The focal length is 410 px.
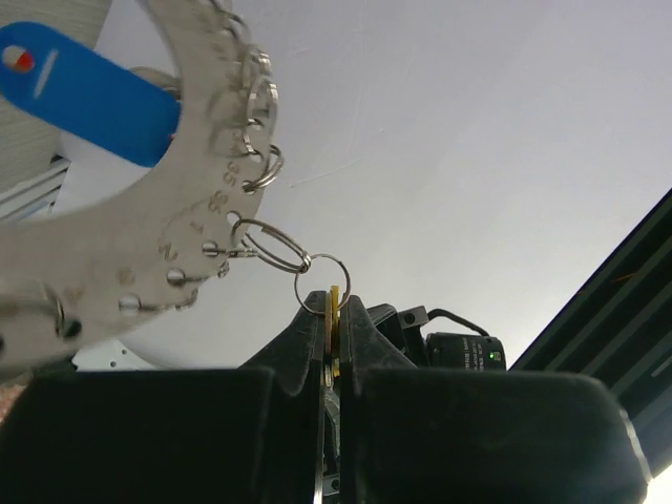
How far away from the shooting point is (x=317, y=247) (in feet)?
2.371

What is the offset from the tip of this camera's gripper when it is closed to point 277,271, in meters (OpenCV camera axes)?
(-0.103, 0.015, 0.591)

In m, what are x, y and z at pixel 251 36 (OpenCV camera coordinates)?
(-0.117, -0.301, 0.565)

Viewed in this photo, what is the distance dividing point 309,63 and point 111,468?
0.631 m

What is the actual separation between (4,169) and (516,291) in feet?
2.722

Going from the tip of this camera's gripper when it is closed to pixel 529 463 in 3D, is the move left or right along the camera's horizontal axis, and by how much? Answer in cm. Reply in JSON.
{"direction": "right", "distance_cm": 1.6}

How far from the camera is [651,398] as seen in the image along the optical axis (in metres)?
1.725

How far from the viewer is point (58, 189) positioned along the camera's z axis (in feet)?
2.032

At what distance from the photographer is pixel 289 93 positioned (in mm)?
605

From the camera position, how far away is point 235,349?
2.655 feet

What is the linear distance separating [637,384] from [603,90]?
1659mm

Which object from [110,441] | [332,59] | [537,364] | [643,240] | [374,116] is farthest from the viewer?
[537,364]

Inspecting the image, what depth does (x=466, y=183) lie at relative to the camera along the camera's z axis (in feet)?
2.307

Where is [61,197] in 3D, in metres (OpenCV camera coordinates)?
(-0.429, -0.087, 0.636)

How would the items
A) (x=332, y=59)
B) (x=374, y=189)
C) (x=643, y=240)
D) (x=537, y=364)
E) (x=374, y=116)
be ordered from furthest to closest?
(x=537, y=364) > (x=643, y=240) > (x=374, y=189) > (x=374, y=116) > (x=332, y=59)

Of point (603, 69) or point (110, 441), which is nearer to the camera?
point (110, 441)

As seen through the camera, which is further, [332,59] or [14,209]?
[332,59]

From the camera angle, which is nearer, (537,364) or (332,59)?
(332,59)

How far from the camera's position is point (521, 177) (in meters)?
0.712

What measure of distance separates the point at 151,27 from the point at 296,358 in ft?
1.982

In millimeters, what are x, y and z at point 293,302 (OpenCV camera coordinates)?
(-80, 92, 774)

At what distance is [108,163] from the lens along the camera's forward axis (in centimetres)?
61.9

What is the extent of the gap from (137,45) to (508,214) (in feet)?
2.119

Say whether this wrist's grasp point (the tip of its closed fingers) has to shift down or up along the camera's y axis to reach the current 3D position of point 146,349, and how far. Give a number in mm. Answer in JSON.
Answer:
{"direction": "down", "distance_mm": 166}

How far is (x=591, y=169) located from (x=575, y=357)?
167.4 cm

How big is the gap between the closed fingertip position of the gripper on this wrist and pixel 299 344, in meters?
0.056

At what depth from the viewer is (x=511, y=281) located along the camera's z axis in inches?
31.87
